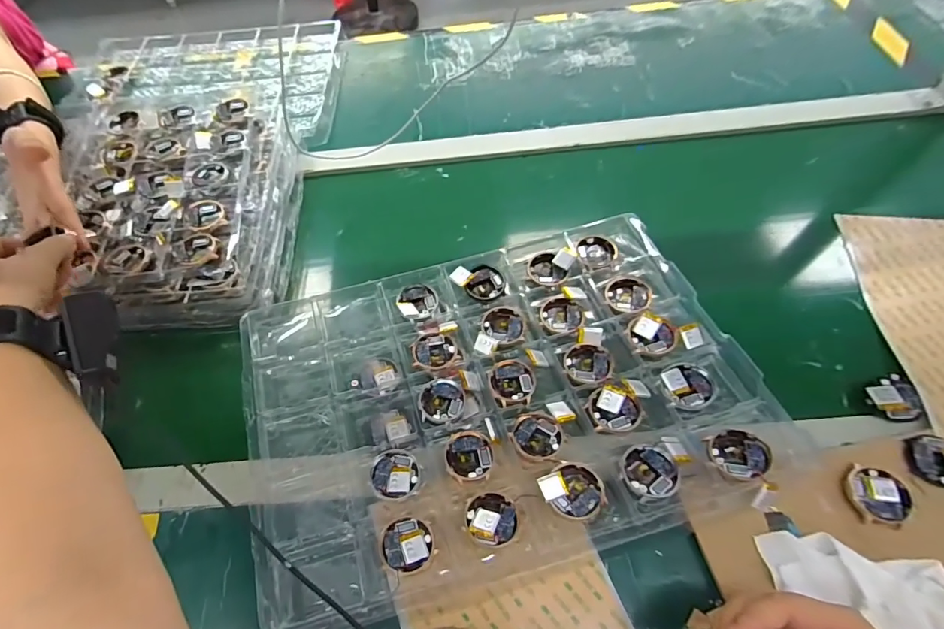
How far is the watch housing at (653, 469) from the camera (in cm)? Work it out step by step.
Opposite edges: (622, 471), (678, 471)
Physical span ≈ 4.7 cm
Apparent span = 678 - 622 = 56 px
Focal length ≈ 440 px
Distance from the camera = focal length · physical span / apparent span = 440 · 4.7 / 56 = 36.9 cm
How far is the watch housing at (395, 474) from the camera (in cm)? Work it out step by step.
Opposite edges: (370, 474), (419, 474)
Physical span ≈ 4.3 cm
Apparent span = 419 - 370 = 49 px
Distance from the camera = focal length · physical span / apparent span = 440 · 4.3 / 49 = 38.6 cm
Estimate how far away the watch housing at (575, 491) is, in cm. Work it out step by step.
Opposite edges: (559, 466), (587, 518)
Physical span ≈ 4.8 cm
Apparent span = √((587 - 559)² + (518 - 466)²) = 59 px
Distance from the camera = focal length · physical span / apparent span = 440 · 4.8 / 59 = 35.8 cm
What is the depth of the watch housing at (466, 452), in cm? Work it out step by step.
Opposite edges: (468, 431), (468, 480)
Physical span ≈ 4.3 cm
Apparent span = 480 - 431 = 49 px
Distance from the camera = focal length · physical span / apparent span = 440 · 4.3 / 49 = 38.6 cm
